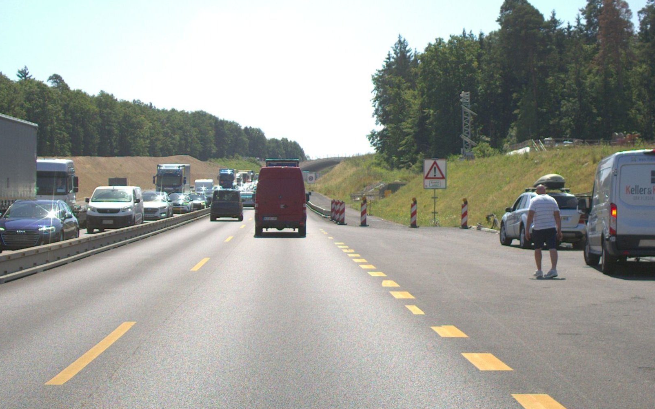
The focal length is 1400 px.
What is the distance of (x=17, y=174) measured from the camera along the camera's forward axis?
42.8 meters

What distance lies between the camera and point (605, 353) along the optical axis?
46.8 ft

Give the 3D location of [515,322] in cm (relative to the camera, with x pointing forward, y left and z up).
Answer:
(1757, -236, -147)

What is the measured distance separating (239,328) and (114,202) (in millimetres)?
40298

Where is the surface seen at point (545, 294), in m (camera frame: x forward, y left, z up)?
(22.37, -3.48, -1.43)

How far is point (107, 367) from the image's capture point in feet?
41.7

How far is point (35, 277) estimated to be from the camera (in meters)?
26.1

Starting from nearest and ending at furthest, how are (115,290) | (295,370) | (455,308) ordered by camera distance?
(295,370), (455,308), (115,290)

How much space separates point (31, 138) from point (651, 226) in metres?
23.8

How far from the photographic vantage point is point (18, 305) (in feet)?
63.6

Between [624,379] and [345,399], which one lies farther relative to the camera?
[624,379]

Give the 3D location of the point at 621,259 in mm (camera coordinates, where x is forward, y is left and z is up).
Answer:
(28507, -5975, -1105)

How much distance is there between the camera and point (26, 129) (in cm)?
4437

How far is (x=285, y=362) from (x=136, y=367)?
1.41 m

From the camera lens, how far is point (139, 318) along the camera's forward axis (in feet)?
57.9

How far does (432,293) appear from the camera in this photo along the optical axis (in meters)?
22.4

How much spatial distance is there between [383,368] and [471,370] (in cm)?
80

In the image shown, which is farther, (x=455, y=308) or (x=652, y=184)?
(x=652, y=184)

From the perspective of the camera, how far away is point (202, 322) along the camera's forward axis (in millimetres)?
17123

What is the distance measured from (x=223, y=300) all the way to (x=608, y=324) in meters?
6.02

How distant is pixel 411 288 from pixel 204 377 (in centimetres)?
1193

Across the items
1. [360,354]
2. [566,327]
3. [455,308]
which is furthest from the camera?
[455,308]
